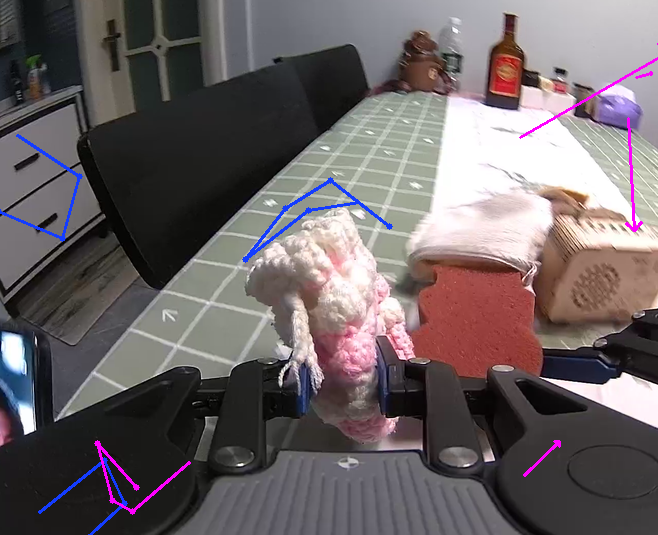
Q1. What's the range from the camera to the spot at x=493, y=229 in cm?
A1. 25.9 cm

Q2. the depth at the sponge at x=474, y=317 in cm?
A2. 21.1 cm

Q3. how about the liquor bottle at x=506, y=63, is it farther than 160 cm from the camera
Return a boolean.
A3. false

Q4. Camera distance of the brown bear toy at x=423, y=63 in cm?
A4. 90.3 cm

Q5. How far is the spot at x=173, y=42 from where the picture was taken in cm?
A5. 127.2 cm

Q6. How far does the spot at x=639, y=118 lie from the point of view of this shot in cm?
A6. 76.2 cm

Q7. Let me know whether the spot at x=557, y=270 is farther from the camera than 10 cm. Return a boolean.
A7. true

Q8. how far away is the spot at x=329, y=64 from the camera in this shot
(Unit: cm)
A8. 75.7 cm

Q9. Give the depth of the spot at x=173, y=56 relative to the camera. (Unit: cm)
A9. 131.4 cm

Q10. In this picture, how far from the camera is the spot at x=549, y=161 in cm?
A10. 54.1 cm

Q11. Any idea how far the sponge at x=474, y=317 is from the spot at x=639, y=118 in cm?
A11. 107.2 cm

